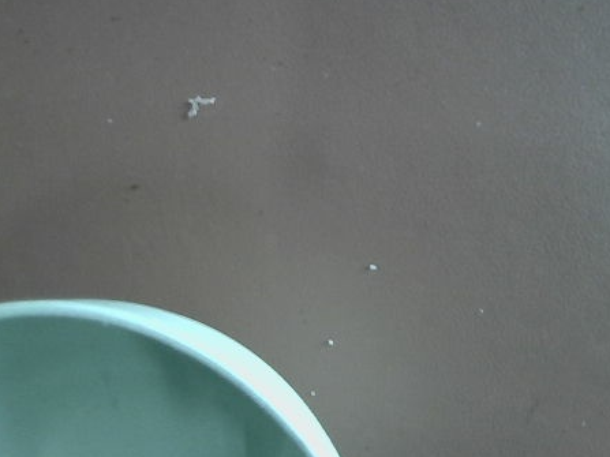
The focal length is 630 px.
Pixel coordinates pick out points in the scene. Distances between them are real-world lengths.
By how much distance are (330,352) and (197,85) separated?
0.084m

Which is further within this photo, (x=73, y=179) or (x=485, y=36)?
(x=73, y=179)

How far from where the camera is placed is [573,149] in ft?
0.533

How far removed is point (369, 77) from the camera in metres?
0.168

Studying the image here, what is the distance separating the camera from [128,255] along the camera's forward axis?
0.600 feet

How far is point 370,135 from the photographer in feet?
0.556

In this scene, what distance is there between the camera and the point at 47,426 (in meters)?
0.176

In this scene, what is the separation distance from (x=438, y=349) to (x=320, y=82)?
0.080 m

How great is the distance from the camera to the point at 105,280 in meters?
0.185

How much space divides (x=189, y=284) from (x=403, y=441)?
0.244 ft

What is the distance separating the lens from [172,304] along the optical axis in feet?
0.599

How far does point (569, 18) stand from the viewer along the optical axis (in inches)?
6.27

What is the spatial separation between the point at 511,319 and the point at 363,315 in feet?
0.128

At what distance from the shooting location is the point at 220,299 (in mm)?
180

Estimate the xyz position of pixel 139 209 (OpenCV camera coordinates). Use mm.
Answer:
(-48, -6, 181)

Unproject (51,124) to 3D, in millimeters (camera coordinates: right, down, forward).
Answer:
(-74, -30, 182)

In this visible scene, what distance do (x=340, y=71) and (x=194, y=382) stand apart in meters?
0.094

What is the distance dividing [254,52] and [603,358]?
12.4 centimetres

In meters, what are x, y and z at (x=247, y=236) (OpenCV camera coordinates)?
(-0.016, 0.002, 0.177)
